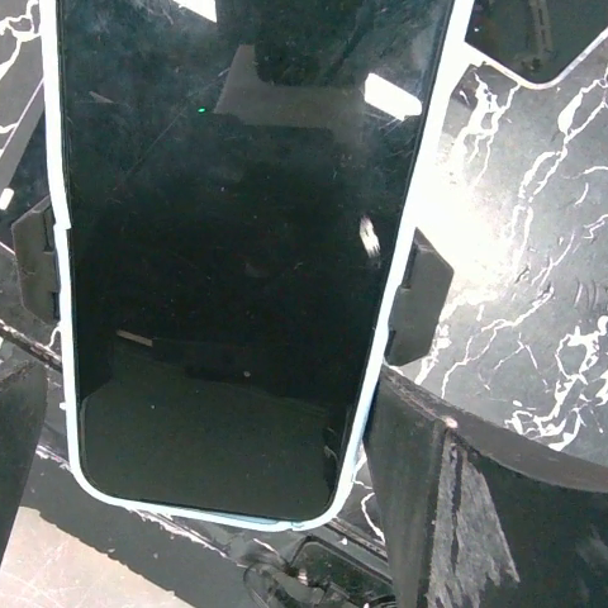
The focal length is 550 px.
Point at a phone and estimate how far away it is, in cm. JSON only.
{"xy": [243, 113], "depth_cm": 10.3}
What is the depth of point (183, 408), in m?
0.14
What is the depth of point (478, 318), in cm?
40.0
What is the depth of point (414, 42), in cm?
9.5
